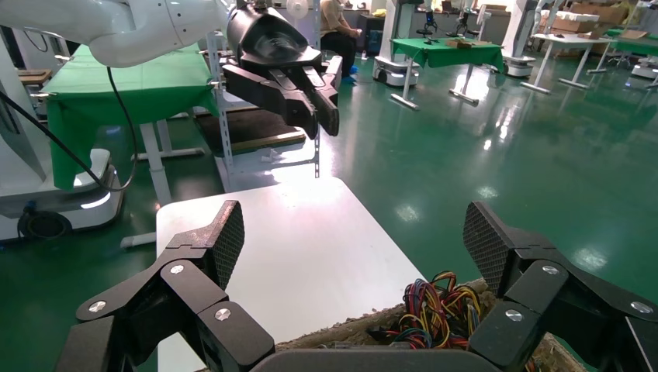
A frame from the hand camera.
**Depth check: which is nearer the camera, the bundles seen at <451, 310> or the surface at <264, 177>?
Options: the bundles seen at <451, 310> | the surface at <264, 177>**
the bundles seen at <451, 310>

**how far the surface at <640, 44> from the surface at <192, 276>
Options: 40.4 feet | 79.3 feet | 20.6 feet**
20.6 feet

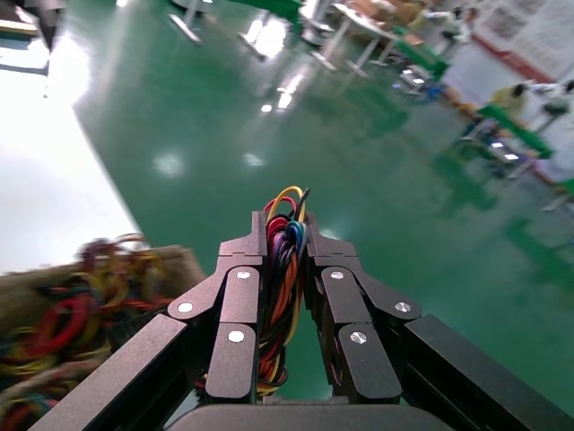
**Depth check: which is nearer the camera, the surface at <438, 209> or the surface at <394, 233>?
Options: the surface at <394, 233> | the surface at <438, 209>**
the surface at <394, 233>

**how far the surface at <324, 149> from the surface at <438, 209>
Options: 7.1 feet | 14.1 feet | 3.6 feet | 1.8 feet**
3.6 feet

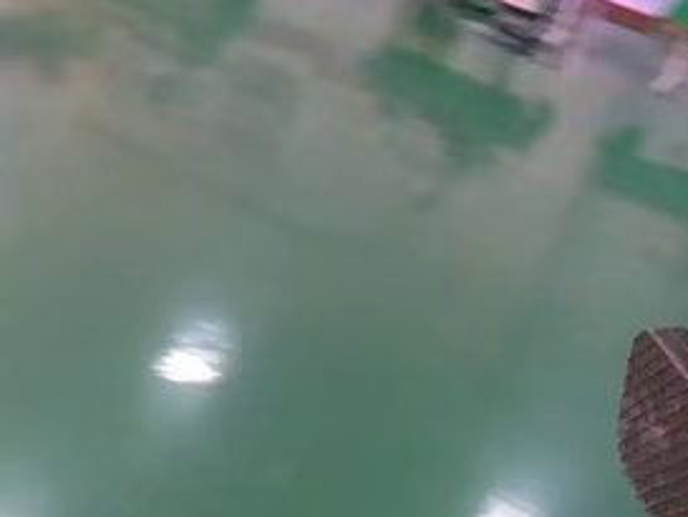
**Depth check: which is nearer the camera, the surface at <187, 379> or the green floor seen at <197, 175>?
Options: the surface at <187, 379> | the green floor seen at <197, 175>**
the surface at <187, 379>

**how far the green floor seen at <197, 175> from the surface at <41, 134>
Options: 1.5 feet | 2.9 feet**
1.5 feet

